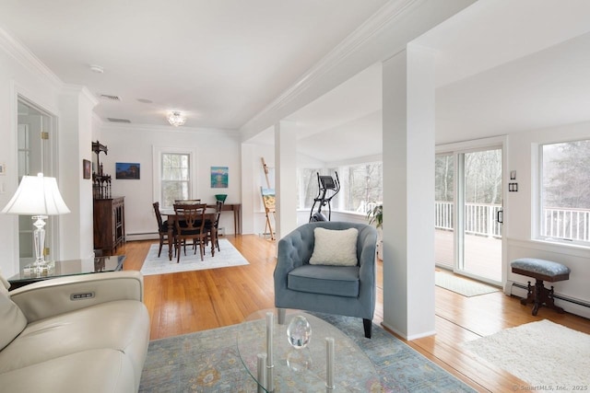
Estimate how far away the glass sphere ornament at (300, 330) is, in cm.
162.6
